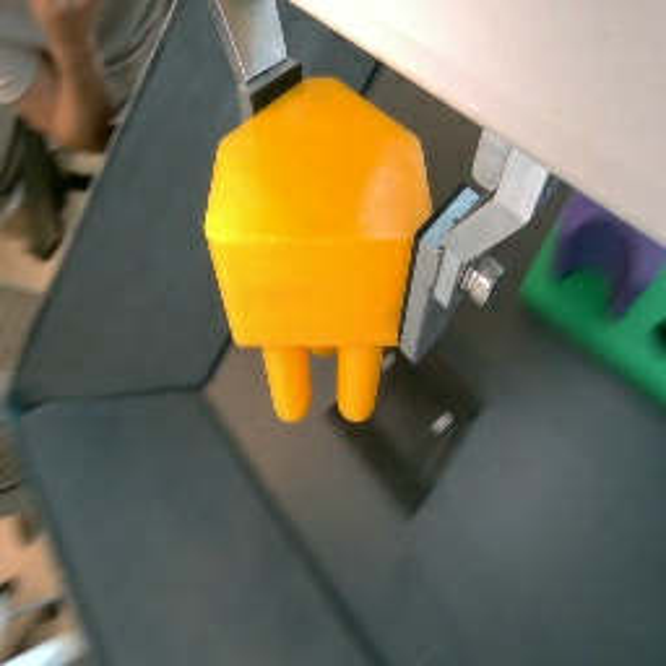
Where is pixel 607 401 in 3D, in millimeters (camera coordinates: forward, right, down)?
(362, 254, 47)

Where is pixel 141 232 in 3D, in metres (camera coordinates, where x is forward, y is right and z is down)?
(0.501, -0.228, -0.093)

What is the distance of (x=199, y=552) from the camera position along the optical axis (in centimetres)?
45.7

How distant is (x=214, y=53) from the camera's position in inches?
18.30

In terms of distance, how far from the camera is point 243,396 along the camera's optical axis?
0.537 meters

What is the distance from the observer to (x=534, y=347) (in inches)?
15.46

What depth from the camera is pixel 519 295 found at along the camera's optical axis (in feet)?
1.325

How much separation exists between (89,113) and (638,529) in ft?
2.706

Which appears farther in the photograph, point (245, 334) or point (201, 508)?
point (201, 508)

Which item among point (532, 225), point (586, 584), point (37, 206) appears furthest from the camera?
point (37, 206)

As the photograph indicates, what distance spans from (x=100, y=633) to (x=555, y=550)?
17.65 inches

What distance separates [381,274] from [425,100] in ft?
1.328

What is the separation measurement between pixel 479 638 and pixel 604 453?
6.87 inches

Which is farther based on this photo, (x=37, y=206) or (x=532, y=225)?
(x=37, y=206)

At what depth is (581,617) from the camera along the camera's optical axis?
0.354 meters

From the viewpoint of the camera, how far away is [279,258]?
120 millimetres

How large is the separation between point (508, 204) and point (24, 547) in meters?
2.254

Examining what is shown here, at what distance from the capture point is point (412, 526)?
1.395 feet

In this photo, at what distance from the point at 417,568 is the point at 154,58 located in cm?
50.6

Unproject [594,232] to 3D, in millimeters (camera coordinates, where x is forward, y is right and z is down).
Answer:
(272, 182, -51)

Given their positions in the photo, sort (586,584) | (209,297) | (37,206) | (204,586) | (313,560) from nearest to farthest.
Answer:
(586,584)
(204,586)
(313,560)
(209,297)
(37,206)

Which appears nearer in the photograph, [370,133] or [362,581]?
[370,133]

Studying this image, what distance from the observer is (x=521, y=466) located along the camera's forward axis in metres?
0.387
